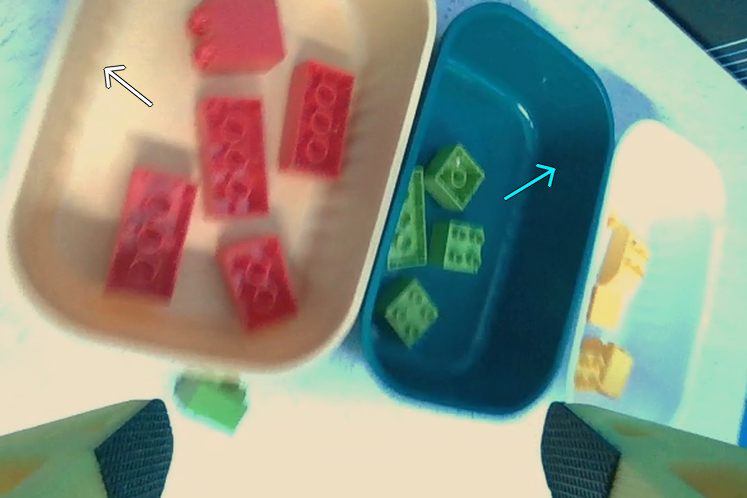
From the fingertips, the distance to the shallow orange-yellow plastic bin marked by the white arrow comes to 9.2 in.
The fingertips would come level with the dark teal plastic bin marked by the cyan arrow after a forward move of 11.7 in.
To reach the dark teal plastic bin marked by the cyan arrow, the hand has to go right.
